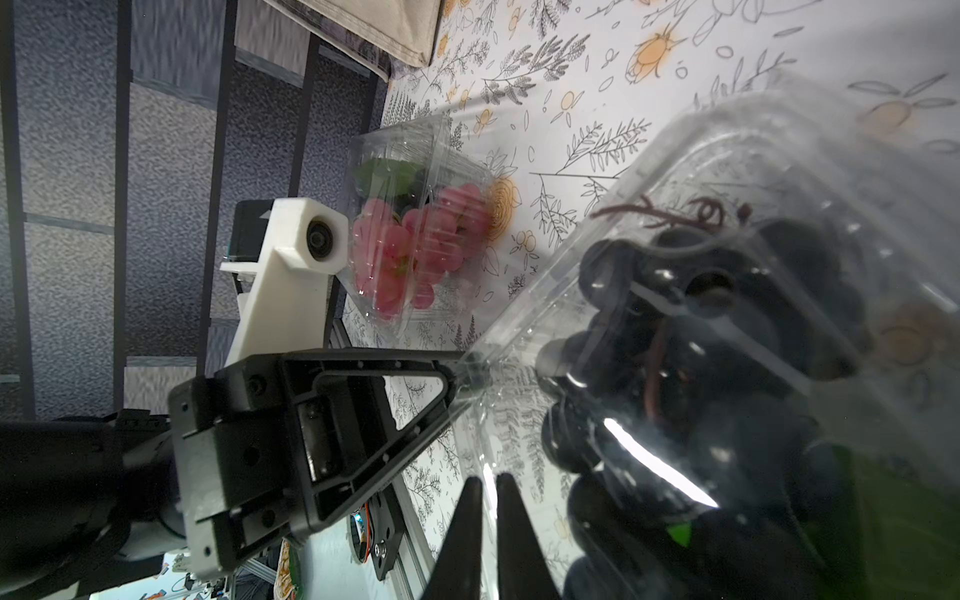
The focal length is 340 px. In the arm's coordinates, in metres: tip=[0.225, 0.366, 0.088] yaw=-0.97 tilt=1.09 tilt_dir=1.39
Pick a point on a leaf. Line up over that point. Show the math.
Leaf: at (878, 88)
Going straight down, the gripper lands at: (638, 458)
Error right in the picture ≈ 0.082 m
Error up in the picture ≈ 0.105 m
Picture right, in the arm's axes = (cos(yaw), sin(yaw)) = (cos(-0.97), sin(-0.97)) = (0.565, -0.825)
Picture up, in the arm's axes = (-sin(yaw), cos(yaw)) = (0.825, 0.565)
Move = error right × picture right + error up × picture up = 0.082 × (0.565, -0.825) + 0.105 × (0.825, 0.565) = (0.133, -0.008) m
Target = tip + move = (0.225, 0.366) + (0.133, -0.008) = (0.358, 0.358) m
Length of the move = √(0.133² + (-0.008)²) = 0.133 m
Lined up before moving (within 0.02 m)? 0.133 ≥ 0.02, so no
